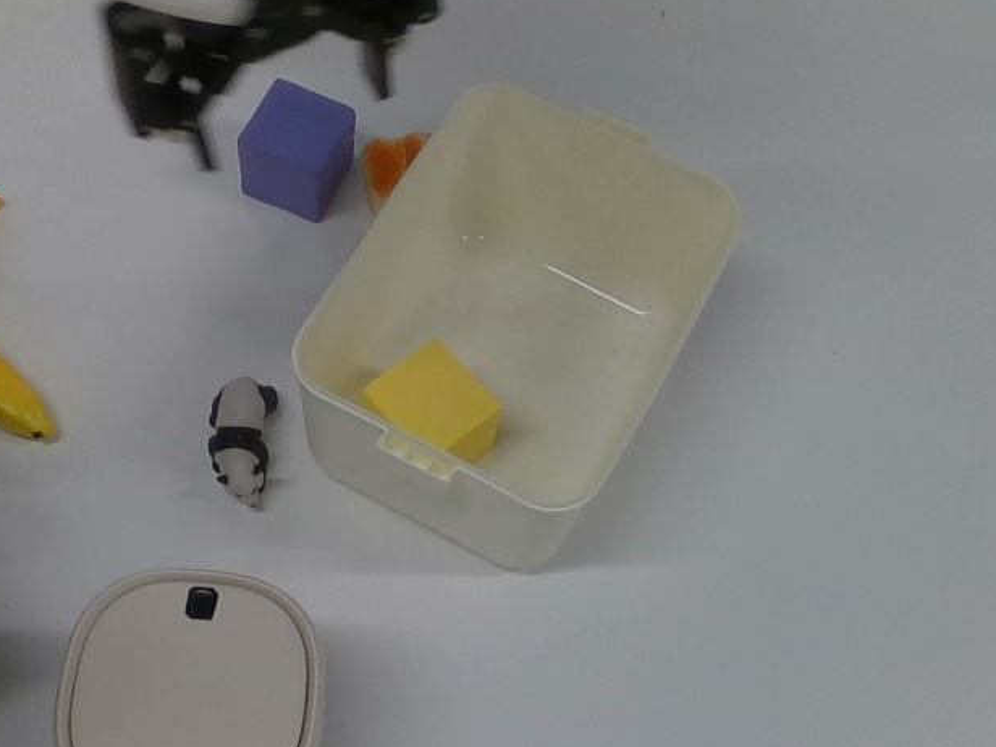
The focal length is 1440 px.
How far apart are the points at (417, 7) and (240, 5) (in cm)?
10.7
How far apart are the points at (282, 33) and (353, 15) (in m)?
0.03
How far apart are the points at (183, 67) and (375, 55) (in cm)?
8.9
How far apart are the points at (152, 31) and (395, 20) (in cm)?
11.8
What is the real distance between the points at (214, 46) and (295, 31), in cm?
3.8
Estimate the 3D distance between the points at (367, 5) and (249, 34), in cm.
7.9
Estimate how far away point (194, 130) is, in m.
0.66
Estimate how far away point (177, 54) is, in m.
0.64
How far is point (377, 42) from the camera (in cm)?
65.3
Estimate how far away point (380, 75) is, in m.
0.68
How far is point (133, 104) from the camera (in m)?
0.62
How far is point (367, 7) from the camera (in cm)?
65.7
